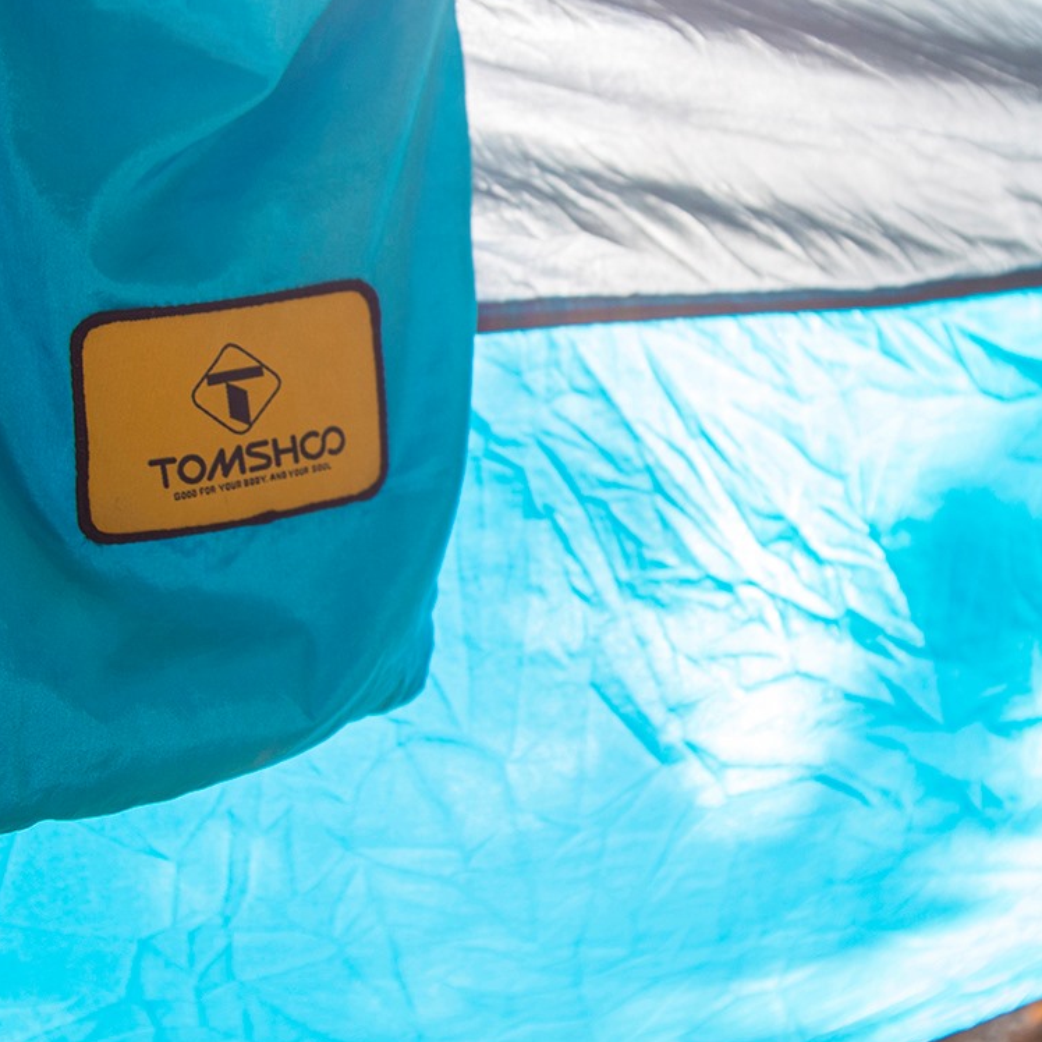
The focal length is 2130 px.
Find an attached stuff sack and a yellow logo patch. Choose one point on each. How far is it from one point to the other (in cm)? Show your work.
Attached stuff sack: pixel (126, 302), depth: about 51.5 cm
Yellow logo patch: pixel (226, 411), depth: about 52.7 cm
Difference in the image plane: about 3.4 cm
Depth difference = 52.7 - 51.5 = 1.2 cm
Straight-line distance = sqrt(difference in the image plane^2 + depth difference^2) = sqrt(3.4^2 + 1.2^2) = 3.6 cm
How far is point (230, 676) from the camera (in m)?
0.531
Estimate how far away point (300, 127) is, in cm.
54.2
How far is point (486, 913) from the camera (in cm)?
67.1
